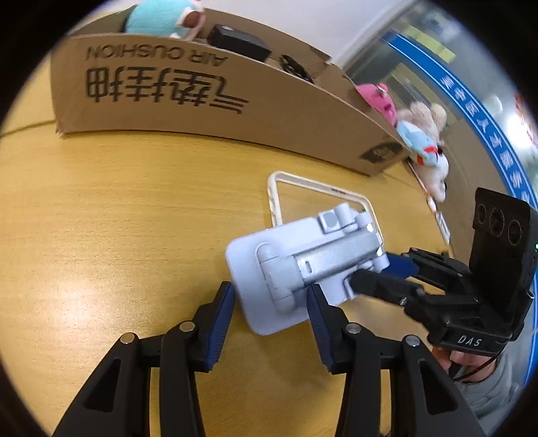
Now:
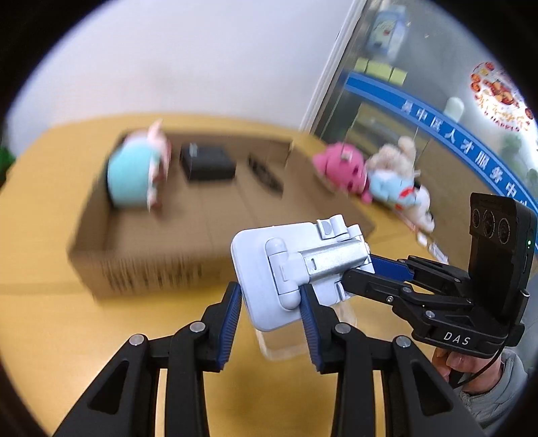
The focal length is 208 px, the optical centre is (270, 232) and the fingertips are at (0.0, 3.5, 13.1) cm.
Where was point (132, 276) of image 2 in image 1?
[121, 69]
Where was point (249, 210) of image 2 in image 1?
[275, 89]
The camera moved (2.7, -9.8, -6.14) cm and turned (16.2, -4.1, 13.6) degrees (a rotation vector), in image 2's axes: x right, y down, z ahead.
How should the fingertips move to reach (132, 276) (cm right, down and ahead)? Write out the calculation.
Same point in image 1: (121, 69)
Lens distortion: too large to triangulate
Depth ≈ 16.5 cm
Right of the camera ≈ -13.3 cm
Down from the camera ≈ 4.2 cm
From the fingertips = (right, down, depth) - fingertips = (-13.3, 4.2, 16.5) - (0.0, 3.5, 13.1) = (-13.3, 0.7, 3.4) cm
Would the fingertips close on that exact spot? no
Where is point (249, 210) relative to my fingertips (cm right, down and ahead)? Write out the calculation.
Same point in image 1: (275, 89)
Lens distortion: too large to triangulate
Depth ≈ 37.5 cm
Right of the camera = (x - centre x) · depth / focal length = (249 - 270) · 37.5 / 208 = -3.8 cm
Down from the camera = (y - centre y) · depth / focal length = (210 - 232) · 37.5 / 208 = -4.0 cm
From the fingertips = (right, down, depth) - fingertips = (-3.8, -4.0, 37.5) - (0.0, 3.5, 13.1) = (-3.8, -7.5, 24.4) cm
Would the fingertips close on that exact spot? no
